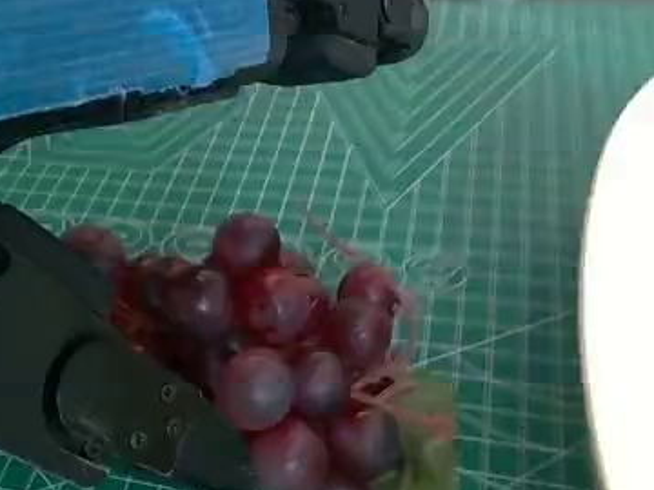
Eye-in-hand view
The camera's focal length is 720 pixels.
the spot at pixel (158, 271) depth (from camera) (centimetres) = 17
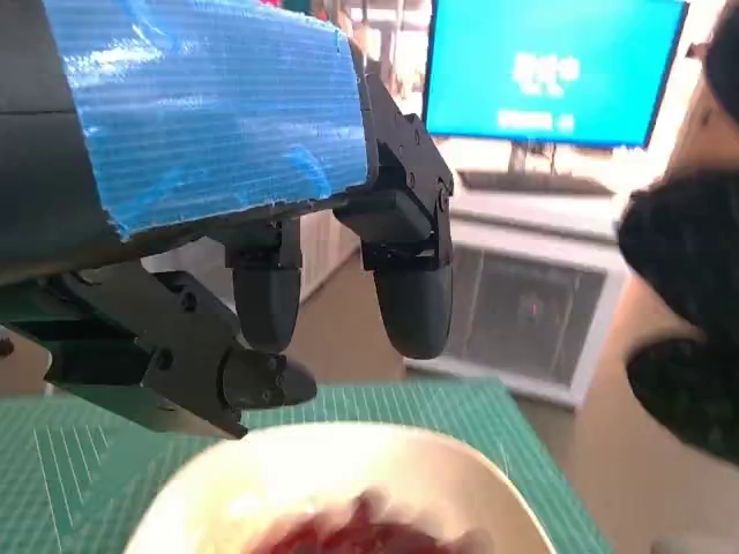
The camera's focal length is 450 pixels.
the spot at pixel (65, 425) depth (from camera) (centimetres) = 37
